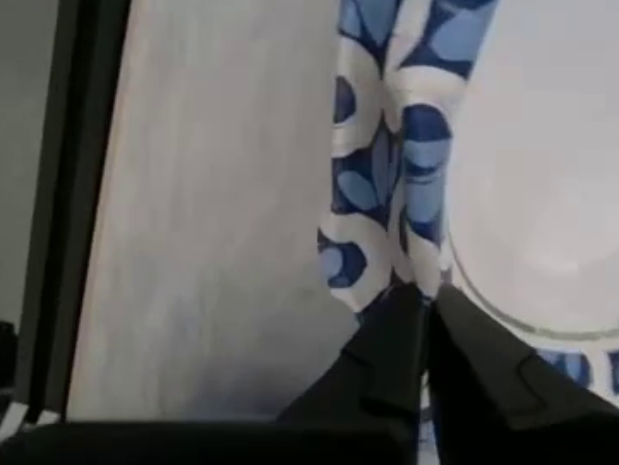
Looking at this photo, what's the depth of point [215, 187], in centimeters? 19.1
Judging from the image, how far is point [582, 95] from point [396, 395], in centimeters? 13.1
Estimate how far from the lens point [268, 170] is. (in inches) 7.4
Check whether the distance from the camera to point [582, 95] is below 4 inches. no
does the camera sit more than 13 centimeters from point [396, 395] no
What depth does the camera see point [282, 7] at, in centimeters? 17.0
